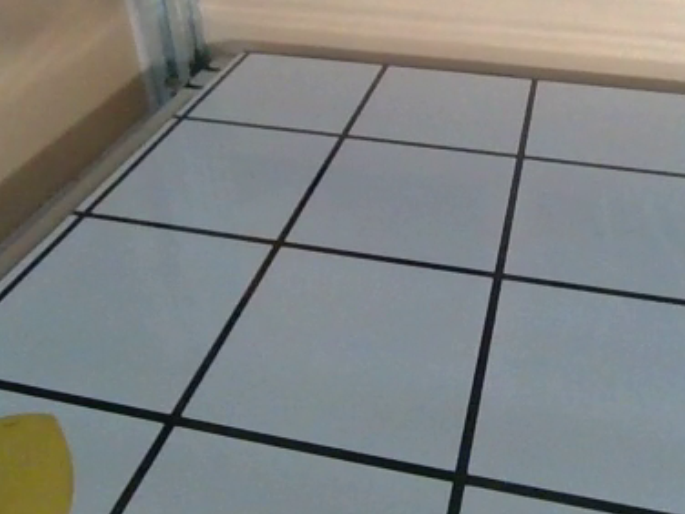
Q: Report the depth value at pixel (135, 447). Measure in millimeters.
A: About 250 mm.
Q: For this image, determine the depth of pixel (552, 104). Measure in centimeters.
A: 42.4 cm from the camera.
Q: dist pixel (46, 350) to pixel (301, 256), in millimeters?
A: Estimated: 106 mm.
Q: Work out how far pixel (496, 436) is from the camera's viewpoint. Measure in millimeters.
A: Its depth is about 243 mm.
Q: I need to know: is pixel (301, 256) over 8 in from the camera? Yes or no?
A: yes
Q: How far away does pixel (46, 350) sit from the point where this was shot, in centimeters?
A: That's 28.8 cm.
